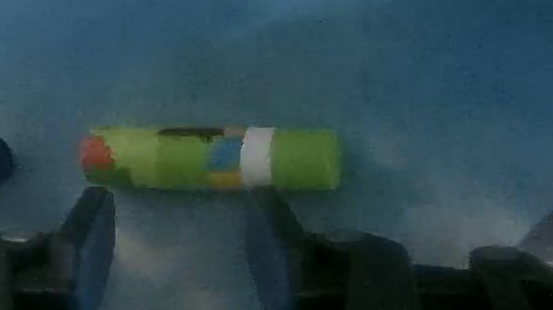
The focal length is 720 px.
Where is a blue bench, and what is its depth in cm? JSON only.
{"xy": [450, 63], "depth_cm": 17.2}
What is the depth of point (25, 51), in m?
0.234
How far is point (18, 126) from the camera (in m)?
0.220
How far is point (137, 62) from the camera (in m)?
0.213
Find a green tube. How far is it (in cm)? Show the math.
Pixel: (211, 158)
Opposite edges: (211, 128), (211, 193)
Size in the image = 193 - 128 = 65 px
Physical size ~ 1.6 cm
Distance from the camera = focal length * physical size / size in the image = 720 * 1.6 / 65 = 17.7 cm
